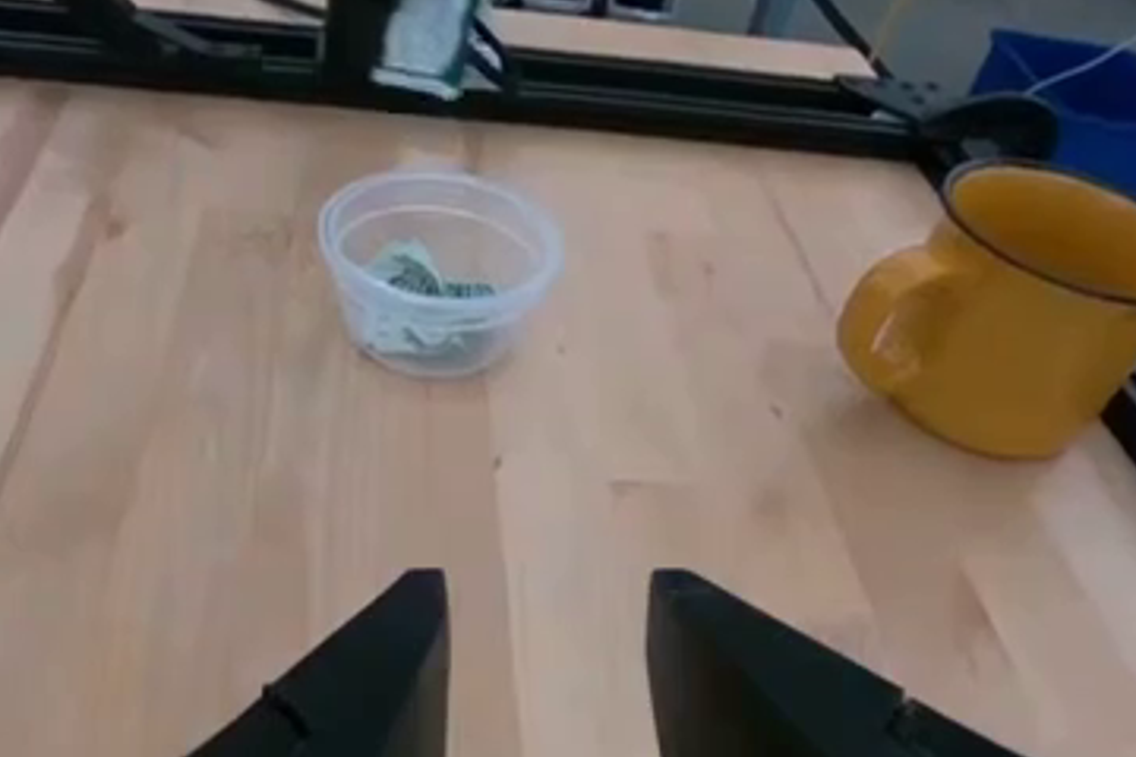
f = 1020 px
Could you tell me the width of the orange mug @ 1001,320 (inches)? Roughly is fine. -> 5 inches
Quick one: the black frame rail @ 77,36 or the orange mug @ 1001,320, which is farther out from the camera? -> the black frame rail
